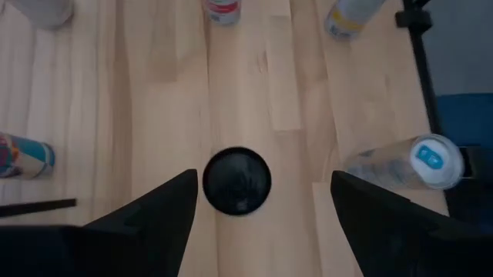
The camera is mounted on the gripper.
1. Operator question: is the black-topped can @ [236, 181] on the right of the gripper? Yes or no?
No
